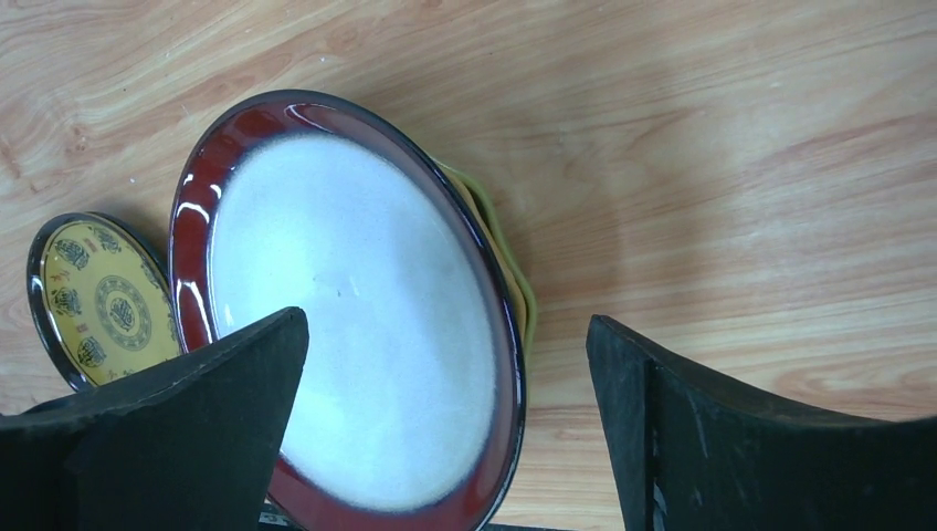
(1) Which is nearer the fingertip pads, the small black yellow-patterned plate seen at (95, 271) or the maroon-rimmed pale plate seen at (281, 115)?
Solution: maroon-rimmed pale plate
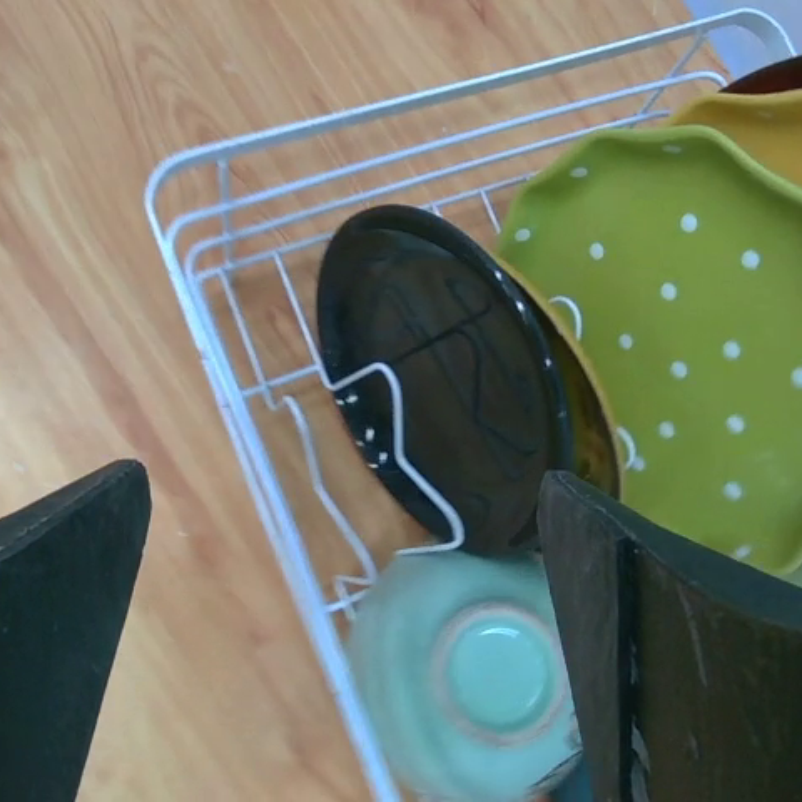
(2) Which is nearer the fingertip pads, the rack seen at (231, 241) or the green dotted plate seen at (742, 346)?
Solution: green dotted plate
